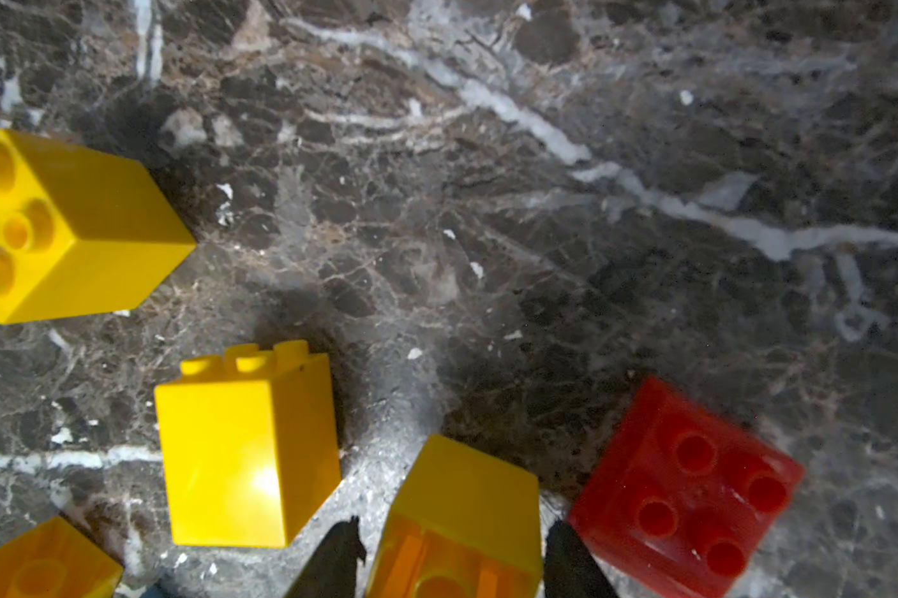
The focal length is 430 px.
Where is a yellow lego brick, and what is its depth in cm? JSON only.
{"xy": [464, 500], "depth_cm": 9.7}
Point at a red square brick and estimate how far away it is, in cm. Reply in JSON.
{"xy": [685, 493], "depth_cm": 9.8}
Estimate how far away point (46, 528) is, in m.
0.149
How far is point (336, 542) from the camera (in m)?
0.084
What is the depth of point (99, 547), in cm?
15.3
